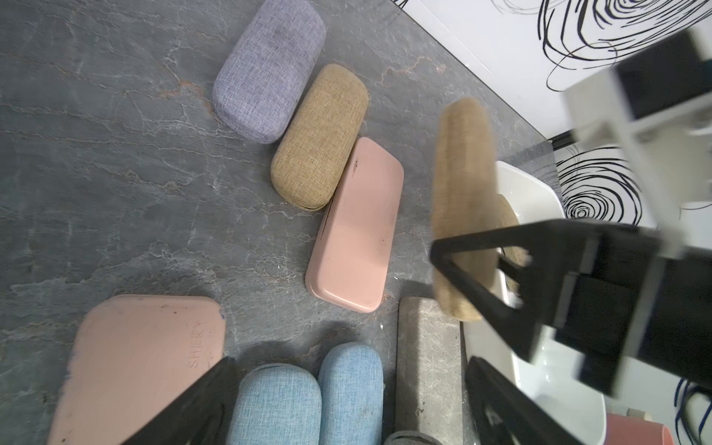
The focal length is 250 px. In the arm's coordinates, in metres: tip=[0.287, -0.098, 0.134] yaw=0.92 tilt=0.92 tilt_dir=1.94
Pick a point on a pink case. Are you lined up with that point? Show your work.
Pink case: at (347, 269)
Going straight down, the gripper lands at: (262, 332)
Gap right in the picture: about 0.059 m
Gap up in the picture: about 0.046 m
Picture right, in the arm's axes = (cos(yaw), sin(yaw)) = (cos(0.92), sin(0.92)) = (0.606, 0.796)
Picture up, in the arm's axes = (-sin(yaw), cos(yaw)) = (-0.796, 0.606)
Move = gap right * picture right + gap up * picture up = 0.059 * (0.606, 0.796) + 0.046 * (-0.796, 0.606) = (-0.001, 0.075) m
New position = tip + move = (0.287, -0.098) + (-0.001, 0.075) = (0.286, -0.023) m
Length of the move = sqrt((-0.001)^2 + 0.075^2) = 0.075 m
Lined up (within 0.02 m)? 0.075 >= 0.02, so no
